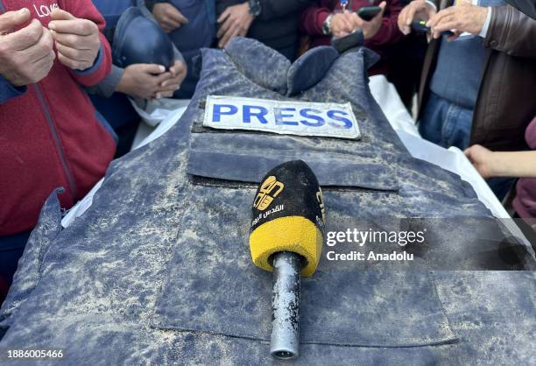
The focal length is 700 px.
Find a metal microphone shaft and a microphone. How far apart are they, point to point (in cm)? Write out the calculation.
Metal microphone shaft: pixel (285, 305), depth ≈ 74.3 cm
Microphone: pixel (286, 244), depth ≈ 75.0 cm
Gap in the image plane ≈ 6.3 cm
Depth gap = 75.0 - 74.3 = 0.7 cm
Straight-line distance = √(gap in the image plane² + depth gap²) = √(6.3² + 0.7²) = 6.3 cm
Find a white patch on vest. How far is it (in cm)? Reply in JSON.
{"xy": [282, 116], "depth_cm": 101.4}
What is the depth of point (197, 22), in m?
1.31
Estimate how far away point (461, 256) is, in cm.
84.5
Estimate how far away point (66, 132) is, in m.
0.96
